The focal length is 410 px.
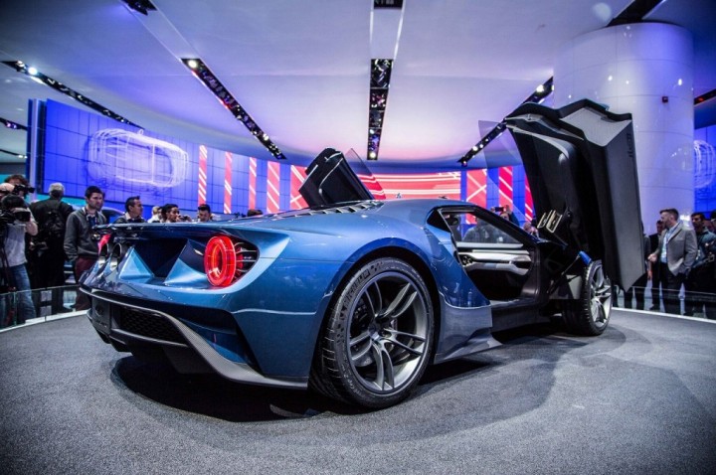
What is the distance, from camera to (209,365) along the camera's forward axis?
159 cm

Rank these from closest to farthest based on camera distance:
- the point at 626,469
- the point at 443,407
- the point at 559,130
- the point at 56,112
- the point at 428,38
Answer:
the point at 626,469, the point at 443,407, the point at 559,130, the point at 428,38, the point at 56,112

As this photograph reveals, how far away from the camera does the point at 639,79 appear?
6246 mm

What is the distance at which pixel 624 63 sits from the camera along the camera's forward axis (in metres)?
6.36

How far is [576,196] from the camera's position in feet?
10.2

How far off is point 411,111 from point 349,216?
1008 cm

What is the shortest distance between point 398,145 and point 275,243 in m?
14.0

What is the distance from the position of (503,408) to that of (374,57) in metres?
7.60

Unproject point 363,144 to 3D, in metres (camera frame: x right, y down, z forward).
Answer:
(0.20, -3.40, 14.88)

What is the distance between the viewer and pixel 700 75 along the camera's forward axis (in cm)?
870

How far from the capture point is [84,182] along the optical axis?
1061 centimetres

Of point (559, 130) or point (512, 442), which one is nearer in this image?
point (512, 442)

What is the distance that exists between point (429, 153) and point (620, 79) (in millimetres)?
10015

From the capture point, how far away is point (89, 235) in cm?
480

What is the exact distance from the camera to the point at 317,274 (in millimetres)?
1735

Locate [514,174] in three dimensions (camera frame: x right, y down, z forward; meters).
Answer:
(6.35, -2.56, 16.47)

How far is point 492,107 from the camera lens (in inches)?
436

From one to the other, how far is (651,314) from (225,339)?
18.1 ft

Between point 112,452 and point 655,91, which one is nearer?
point 112,452

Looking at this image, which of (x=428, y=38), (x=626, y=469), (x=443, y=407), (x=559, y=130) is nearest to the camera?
(x=626, y=469)

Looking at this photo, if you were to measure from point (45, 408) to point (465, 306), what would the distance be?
2.14 meters

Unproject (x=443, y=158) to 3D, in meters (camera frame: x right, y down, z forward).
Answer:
(3.58, -3.33, 17.11)

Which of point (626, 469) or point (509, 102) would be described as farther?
point (509, 102)
